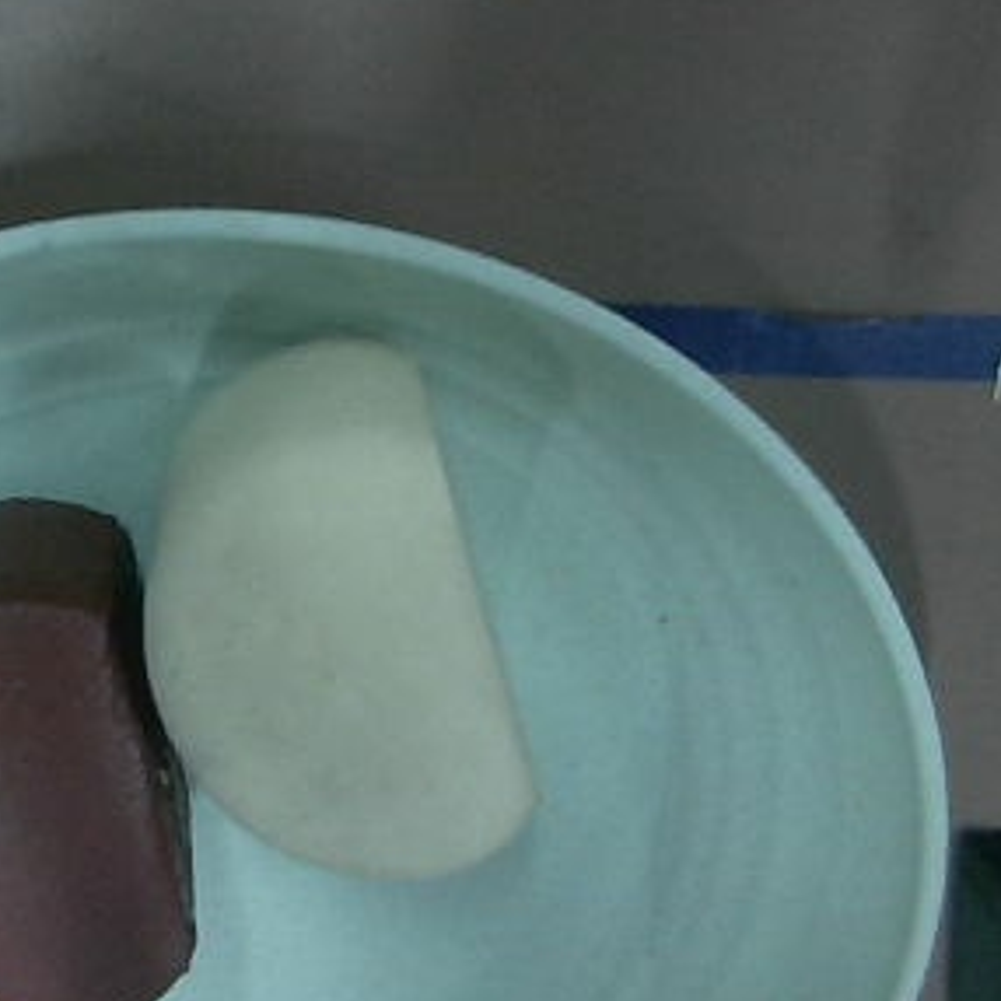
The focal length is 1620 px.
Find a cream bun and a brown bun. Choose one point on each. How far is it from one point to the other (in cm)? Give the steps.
Cream bun: pixel (337, 614), depth ≈ 18.4 cm
Brown bun: pixel (19, 764), depth ≈ 18.9 cm
Gap across the image ≈ 4.1 cm
Depth gap = 18.9 - 18.4 = 0.5 cm
Total distance = sqrt(gap across the image^2 + depth gap^2) = sqrt(4.1^2 + 0.5^2) = 4.1 cm
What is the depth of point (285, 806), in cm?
19.1
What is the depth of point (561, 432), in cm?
21.1
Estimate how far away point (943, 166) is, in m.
0.211
